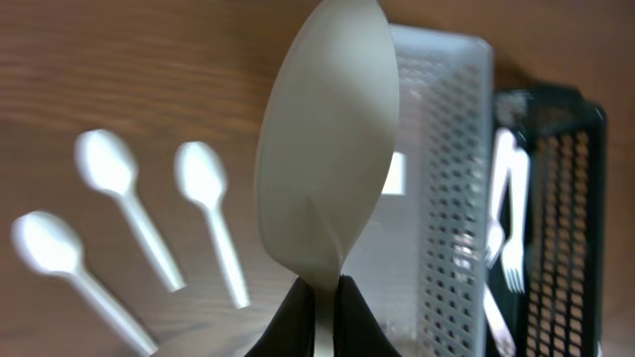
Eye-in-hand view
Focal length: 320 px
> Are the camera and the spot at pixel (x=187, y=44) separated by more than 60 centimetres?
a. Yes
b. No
b
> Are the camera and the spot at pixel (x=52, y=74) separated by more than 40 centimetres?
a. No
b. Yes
a
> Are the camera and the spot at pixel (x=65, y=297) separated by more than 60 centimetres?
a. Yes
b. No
b
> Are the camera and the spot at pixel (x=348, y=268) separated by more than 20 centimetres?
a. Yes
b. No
a
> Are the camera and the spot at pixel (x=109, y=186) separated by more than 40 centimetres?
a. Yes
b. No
b
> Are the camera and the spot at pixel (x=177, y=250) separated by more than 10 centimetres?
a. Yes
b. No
a
